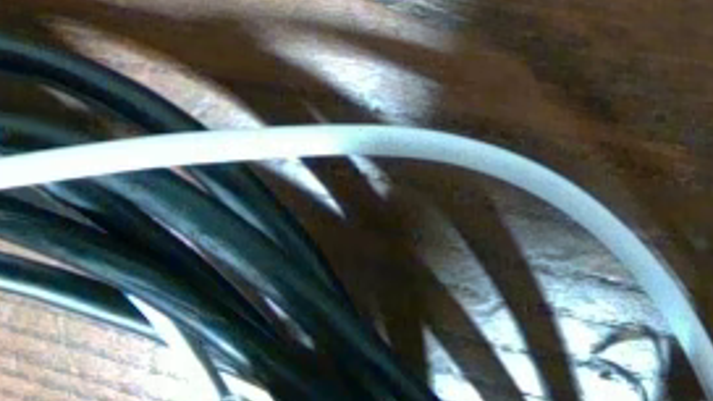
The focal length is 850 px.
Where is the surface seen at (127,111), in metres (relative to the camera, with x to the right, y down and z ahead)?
(-0.025, -0.010, 0.098)

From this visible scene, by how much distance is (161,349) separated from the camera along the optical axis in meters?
0.115

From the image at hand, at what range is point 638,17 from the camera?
0.081 metres

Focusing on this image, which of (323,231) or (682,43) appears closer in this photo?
(682,43)

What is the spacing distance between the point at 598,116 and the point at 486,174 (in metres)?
0.014

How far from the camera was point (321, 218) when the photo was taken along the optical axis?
10.0cm

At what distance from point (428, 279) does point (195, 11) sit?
1.57 inches

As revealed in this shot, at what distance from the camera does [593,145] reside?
3.40 inches

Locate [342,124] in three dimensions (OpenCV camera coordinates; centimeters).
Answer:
(-0.1, -0.8, 9.5)

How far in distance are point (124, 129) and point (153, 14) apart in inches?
0.60

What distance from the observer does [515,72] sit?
0.284 feet

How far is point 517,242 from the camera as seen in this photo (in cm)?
9.3

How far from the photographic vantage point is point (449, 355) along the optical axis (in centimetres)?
10.1

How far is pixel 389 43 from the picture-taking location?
0.090 meters

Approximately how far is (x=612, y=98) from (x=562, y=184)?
0.010 meters

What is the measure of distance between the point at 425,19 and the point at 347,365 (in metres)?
0.038

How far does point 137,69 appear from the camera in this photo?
10.1 centimetres

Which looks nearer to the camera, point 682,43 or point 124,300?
point 682,43

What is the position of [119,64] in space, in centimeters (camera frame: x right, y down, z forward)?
(-2.7, -1.6, 10.1)
